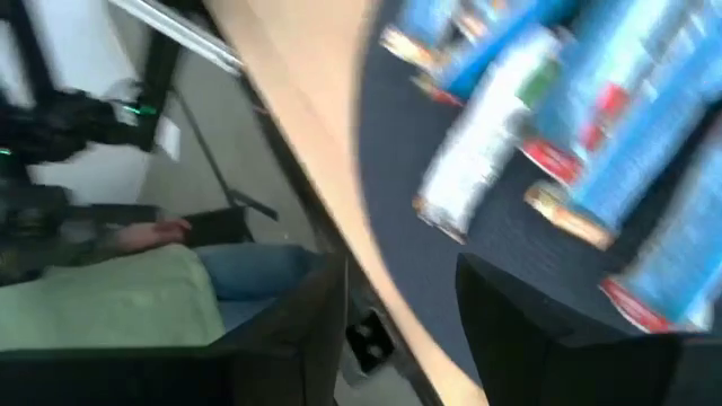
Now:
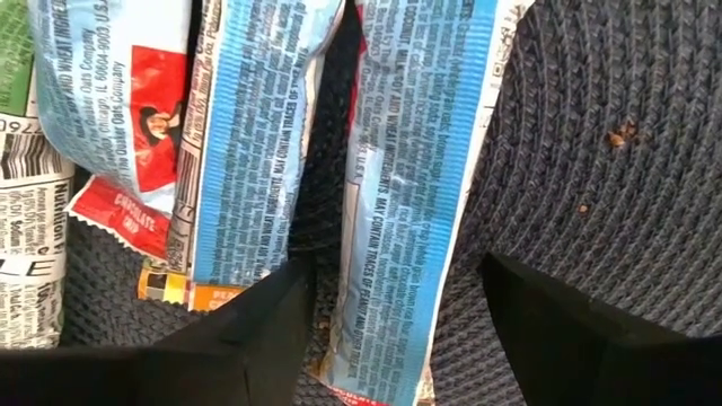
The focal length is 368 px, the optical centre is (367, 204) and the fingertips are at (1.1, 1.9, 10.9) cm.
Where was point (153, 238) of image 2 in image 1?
[563, 171]
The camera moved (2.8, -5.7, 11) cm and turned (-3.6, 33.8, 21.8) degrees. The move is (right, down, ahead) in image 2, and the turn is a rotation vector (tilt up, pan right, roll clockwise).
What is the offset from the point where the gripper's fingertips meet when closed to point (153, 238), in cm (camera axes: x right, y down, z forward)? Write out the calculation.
Match in image 1: (563, 171)
Lens distortion: small
Corrected for the turn = (563, 171) rotated by (3.6, -33.8, -21.8) degrees = (308, 127)
Parallax in x = 308 - 153 = 155 px
Pixels from centre = 308 - 367 = -59 px
Depth = (focal length × move right - pixels from centre × move ahead) / parallax = (368 × 2.8 - (-59) × 11) / 155 = (1030.4 - (-649)) / 155 = 1679.4 / 155 = 10.8 cm
Right of the camera = (x - centre x) × depth / focal length = (153 - 367) × 10.8 / 368 = -6.3 cm
Down from the camera = (y - centre y) × depth / focal length = (238 - 204) × 10.8 / 368 = 1.0 cm
From the fingertips = (right, down, depth) - fingertips = (-6.3, 1.0, 10.8) - (1.1, 1.9, 10.9) = (-7.4, -0.9, -0.1) cm
Between the fingers? no
